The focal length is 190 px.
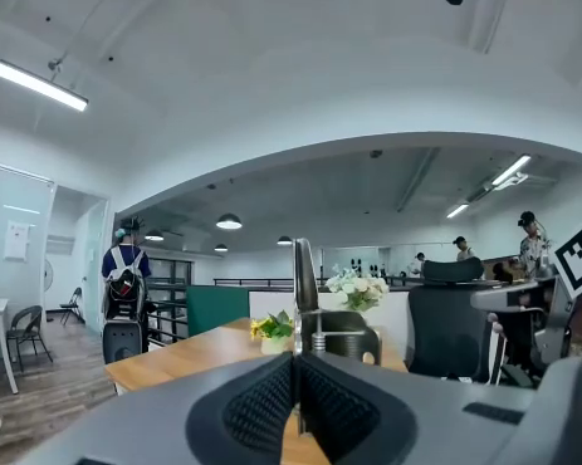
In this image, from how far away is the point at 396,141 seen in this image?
1.38 m

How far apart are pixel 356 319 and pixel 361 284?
521 mm

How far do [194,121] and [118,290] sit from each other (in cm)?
229.4

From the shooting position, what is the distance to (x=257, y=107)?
190.4 cm

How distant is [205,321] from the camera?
57.25 inches

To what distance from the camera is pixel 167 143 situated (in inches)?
95.36

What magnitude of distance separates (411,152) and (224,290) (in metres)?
4.07

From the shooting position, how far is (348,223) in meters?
5.61

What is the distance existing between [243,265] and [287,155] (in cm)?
482.0

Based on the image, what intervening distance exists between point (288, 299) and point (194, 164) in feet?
6.09

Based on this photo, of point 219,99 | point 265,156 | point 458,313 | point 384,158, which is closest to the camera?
point 458,313

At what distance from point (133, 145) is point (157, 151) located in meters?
1.01

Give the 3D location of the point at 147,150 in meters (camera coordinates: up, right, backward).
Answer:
(1.445, -2.372, -2.659)

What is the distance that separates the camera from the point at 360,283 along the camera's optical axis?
0.60 meters

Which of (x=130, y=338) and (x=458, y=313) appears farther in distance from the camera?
(x=130, y=338)

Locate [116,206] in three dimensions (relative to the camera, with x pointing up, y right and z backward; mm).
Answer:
(531, -2979, -2589)

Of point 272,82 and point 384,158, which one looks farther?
point 384,158

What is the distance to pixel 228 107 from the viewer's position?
208.7 centimetres

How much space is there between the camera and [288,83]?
184.3 centimetres

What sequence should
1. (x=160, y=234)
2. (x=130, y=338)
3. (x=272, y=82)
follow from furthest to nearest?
1. (x=160, y=234)
2. (x=272, y=82)
3. (x=130, y=338)

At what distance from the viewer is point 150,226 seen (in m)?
4.54

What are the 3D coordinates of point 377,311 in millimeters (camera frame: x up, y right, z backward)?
(-480, 544, -1054)

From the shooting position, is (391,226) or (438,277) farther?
(391,226)
